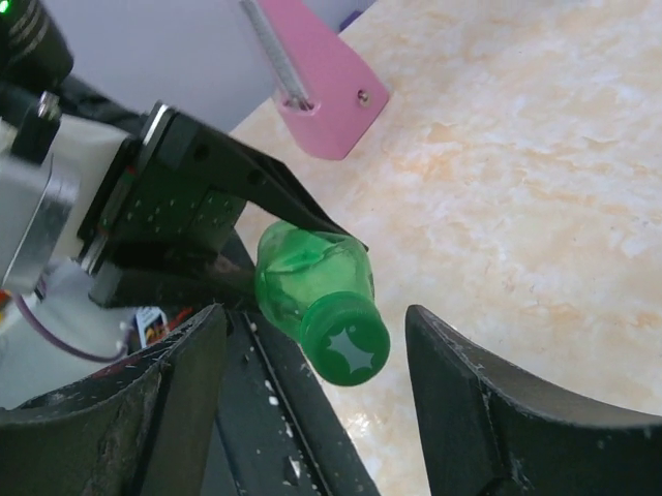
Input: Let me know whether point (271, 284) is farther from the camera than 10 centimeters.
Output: yes
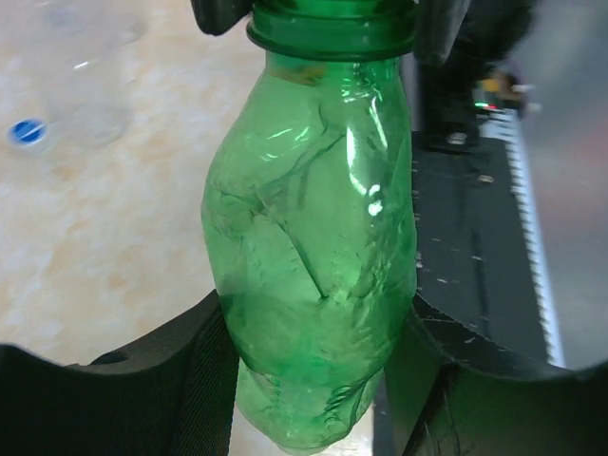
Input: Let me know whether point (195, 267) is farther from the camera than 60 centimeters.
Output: no
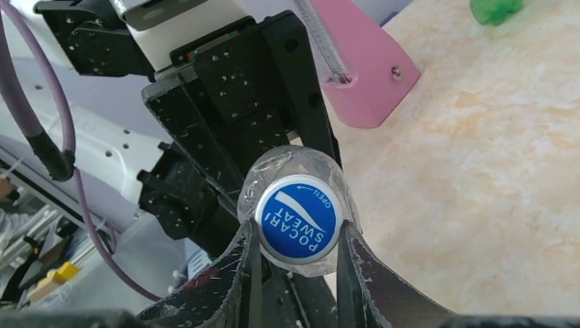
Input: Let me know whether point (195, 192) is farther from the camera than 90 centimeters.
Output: no
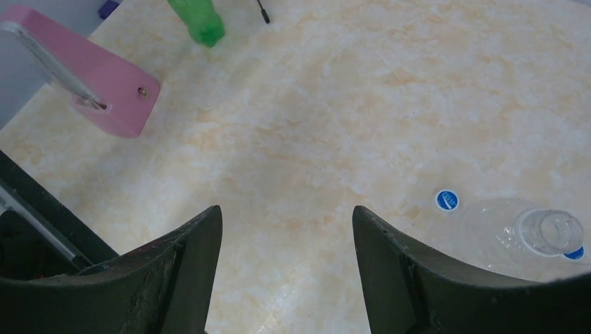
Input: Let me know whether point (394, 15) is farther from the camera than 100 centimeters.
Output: no
